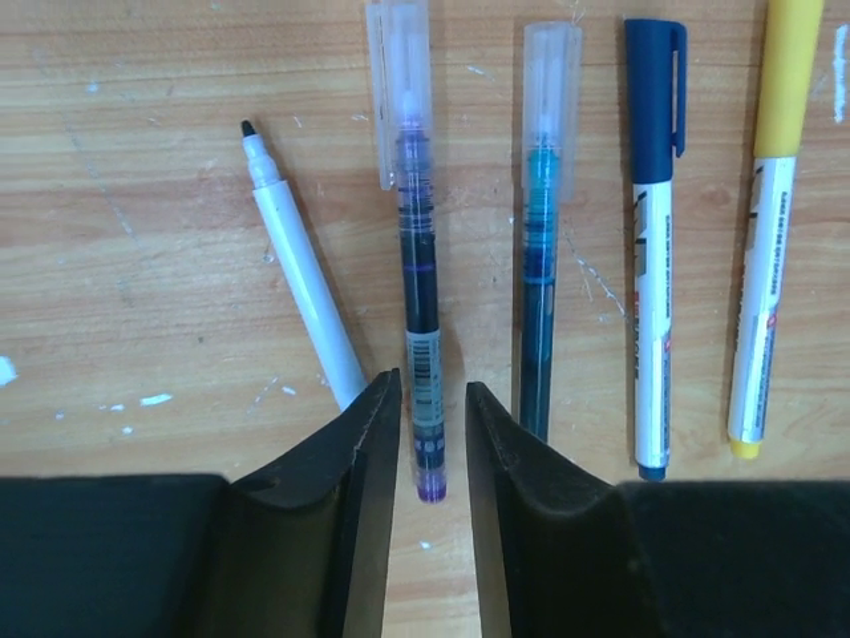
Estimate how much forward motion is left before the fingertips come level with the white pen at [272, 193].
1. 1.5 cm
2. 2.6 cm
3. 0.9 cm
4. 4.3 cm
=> 2
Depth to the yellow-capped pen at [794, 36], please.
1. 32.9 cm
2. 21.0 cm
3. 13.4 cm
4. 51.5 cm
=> 3
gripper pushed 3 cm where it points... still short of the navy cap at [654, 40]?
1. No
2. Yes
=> 2
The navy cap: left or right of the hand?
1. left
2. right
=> 2
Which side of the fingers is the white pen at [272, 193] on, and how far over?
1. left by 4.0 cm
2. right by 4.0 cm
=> 1
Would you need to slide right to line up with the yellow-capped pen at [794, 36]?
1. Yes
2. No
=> 1
